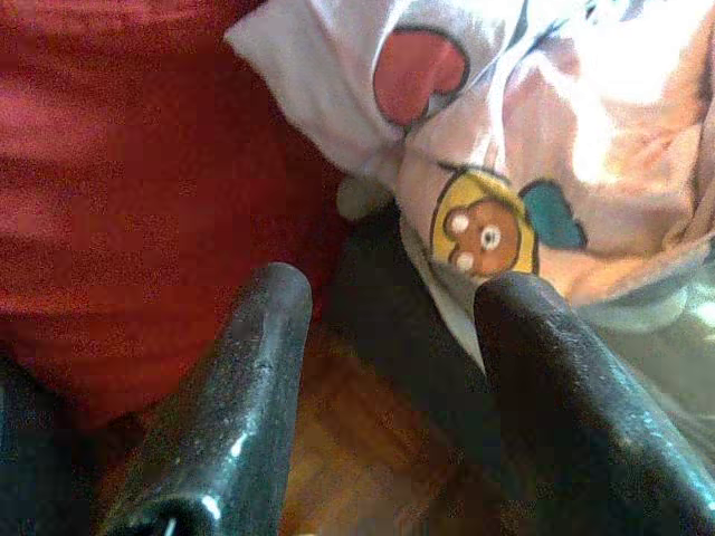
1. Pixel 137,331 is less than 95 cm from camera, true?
Yes.
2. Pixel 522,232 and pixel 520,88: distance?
Roughly 83 mm.
